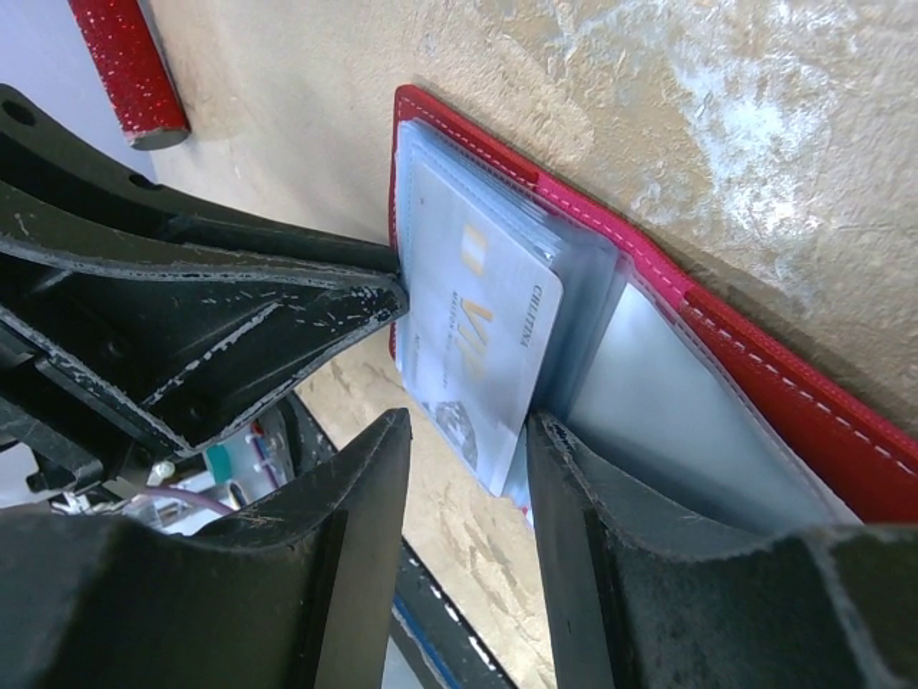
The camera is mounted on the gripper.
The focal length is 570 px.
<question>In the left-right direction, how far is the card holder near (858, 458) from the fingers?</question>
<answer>right: 0.058 meters</answer>
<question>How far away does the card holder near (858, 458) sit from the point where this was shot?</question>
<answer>0.082 meters</answer>
